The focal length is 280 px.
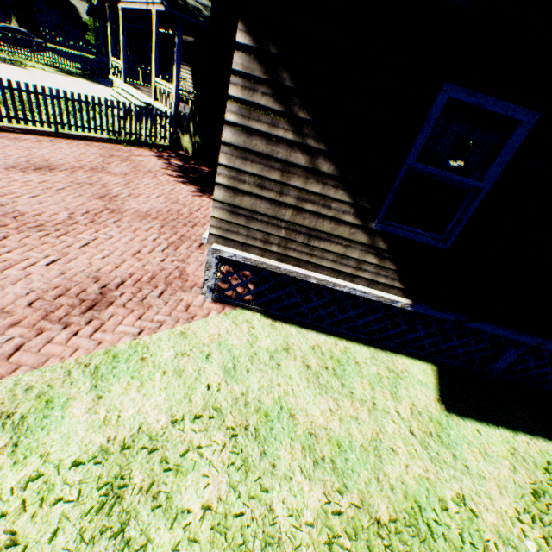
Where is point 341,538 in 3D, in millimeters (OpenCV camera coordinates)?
(590, 2349, 2469)

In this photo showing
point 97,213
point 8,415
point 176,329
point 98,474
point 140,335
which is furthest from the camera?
point 97,213

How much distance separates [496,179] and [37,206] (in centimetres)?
758

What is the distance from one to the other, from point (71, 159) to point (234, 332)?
7.61m

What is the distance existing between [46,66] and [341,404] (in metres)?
30.9

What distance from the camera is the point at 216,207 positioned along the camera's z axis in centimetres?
366

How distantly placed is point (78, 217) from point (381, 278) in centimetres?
580

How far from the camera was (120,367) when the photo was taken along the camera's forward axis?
321 centimetres

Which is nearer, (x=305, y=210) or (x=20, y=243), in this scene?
(x=305, y=210)

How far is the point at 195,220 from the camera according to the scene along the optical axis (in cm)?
675

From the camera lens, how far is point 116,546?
2.08m

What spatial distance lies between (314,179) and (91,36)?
196ft

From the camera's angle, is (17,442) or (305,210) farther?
(305,210)

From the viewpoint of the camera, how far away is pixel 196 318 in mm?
4133

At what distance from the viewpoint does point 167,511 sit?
231 centimetres

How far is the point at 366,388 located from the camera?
392 centimetres

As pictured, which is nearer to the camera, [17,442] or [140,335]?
[17,442]

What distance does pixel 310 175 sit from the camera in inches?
131

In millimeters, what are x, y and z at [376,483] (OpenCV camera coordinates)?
(1064, 2197, 2924)

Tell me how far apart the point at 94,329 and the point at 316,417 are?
301cm

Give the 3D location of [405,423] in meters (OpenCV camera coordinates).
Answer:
(1.71, 1.93, 3.63)

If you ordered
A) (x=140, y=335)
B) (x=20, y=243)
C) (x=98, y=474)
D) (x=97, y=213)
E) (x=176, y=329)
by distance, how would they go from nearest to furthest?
(x=98, y=474) → (x=140, y=335) → (x=176, y=329) → (x=20, y=243) → (x=97, y=213)

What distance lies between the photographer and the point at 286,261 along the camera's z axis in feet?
13.1
